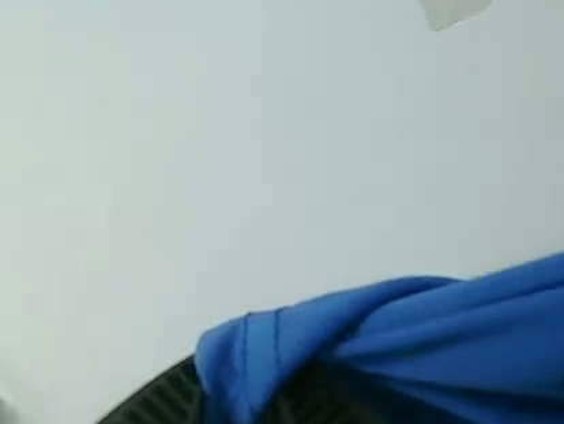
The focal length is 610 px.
- distance from camera to the spot at pixel (210, 229): 56 cm
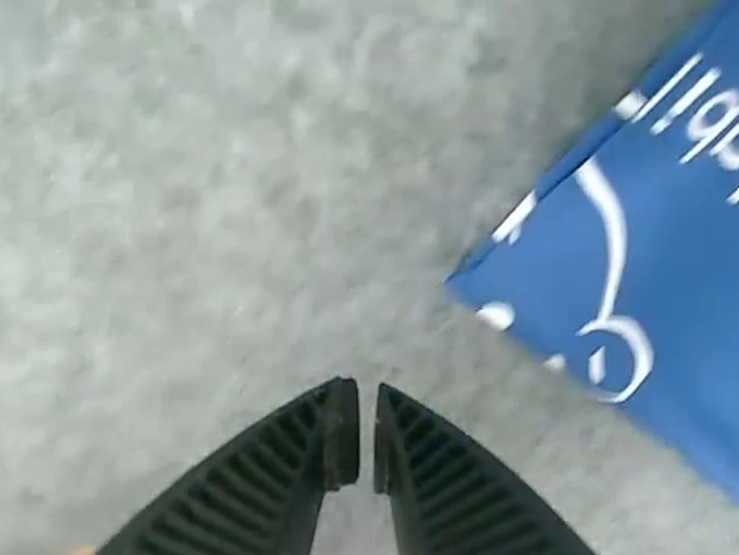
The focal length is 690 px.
- distance from camera to the folded blue shirt at (733, 270): 19 cm
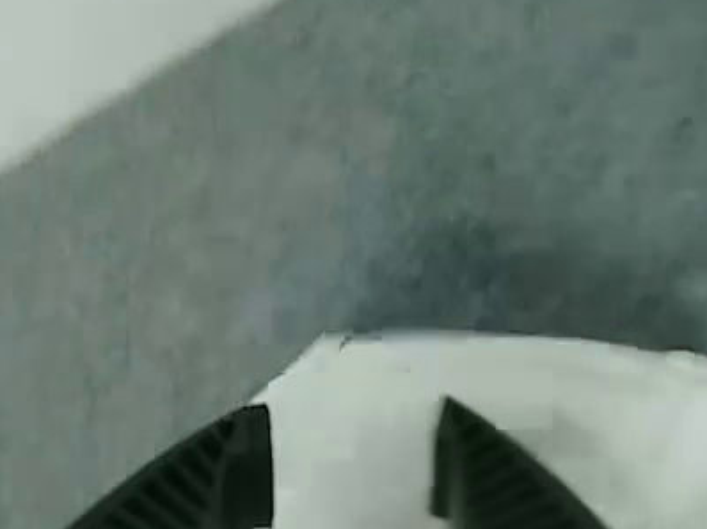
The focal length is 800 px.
- distance from camera to the spot at pixel (457, 318): 35 cm
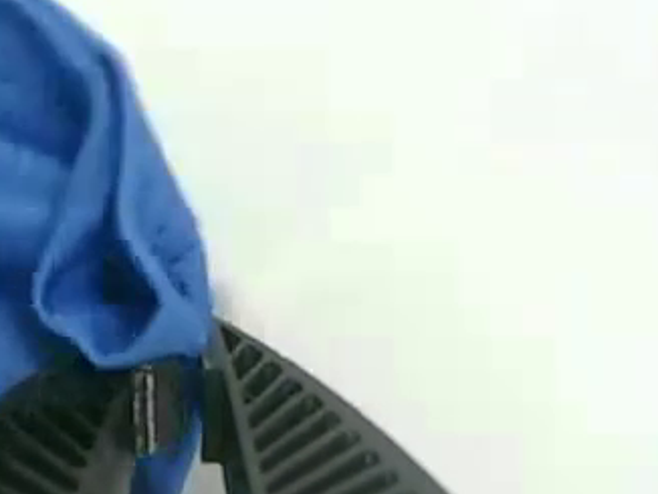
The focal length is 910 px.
- distance from camera to the spot at pixel (7, 440): 10 cm
